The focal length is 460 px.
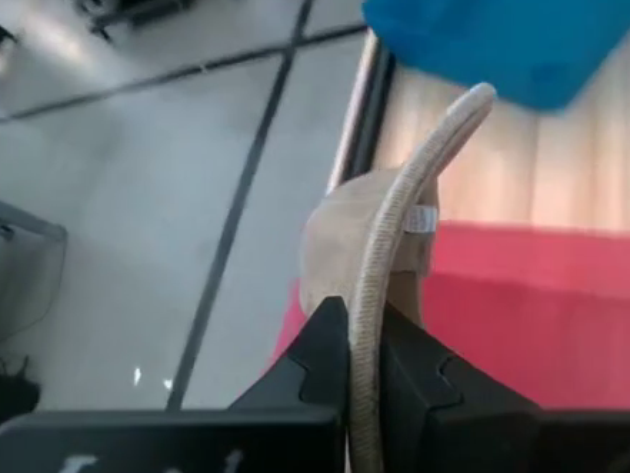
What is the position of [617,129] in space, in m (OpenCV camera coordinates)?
(0.204, -0.072, 0.309)

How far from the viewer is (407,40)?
0.38 meters

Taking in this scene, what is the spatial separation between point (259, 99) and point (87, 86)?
1.71 metres

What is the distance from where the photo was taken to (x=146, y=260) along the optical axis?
196.4 cm

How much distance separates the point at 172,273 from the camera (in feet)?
6.05

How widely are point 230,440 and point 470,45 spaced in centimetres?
35.0

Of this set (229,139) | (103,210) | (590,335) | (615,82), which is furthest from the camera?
(103,210)

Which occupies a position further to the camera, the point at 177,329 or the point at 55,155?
the point at 55,155

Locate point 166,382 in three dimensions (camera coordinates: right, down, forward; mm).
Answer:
(-522, 513, 1614)

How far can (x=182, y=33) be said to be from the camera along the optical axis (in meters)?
2.70

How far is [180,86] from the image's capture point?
2447 mm

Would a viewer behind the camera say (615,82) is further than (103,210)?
No

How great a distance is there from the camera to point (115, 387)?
68.58 inches

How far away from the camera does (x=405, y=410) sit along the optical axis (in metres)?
0.07

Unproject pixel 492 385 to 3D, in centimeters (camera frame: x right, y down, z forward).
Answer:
(2.5, 2.1, 6.5)

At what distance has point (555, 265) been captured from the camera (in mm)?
294

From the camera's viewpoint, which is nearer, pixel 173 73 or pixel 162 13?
pixel 173 73

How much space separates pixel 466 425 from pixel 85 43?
4.07 meters

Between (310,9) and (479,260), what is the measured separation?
2.10 m

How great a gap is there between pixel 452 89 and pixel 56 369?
212.2cm

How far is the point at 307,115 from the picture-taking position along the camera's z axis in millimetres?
1822

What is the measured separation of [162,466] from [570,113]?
0.37m

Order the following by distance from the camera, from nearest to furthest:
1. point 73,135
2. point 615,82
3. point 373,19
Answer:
point 615,82 → point 373,19 → point 73,135
